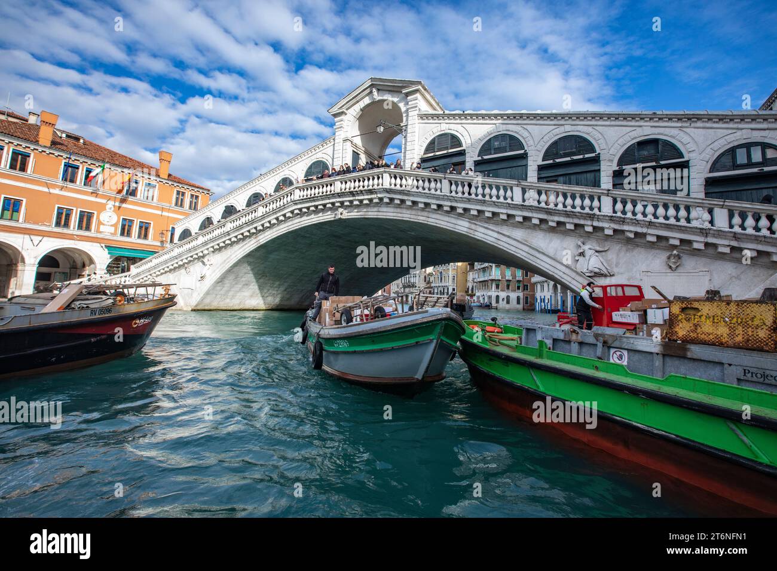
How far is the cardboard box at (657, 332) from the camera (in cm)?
508.2
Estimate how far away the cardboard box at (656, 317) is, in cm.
565.6
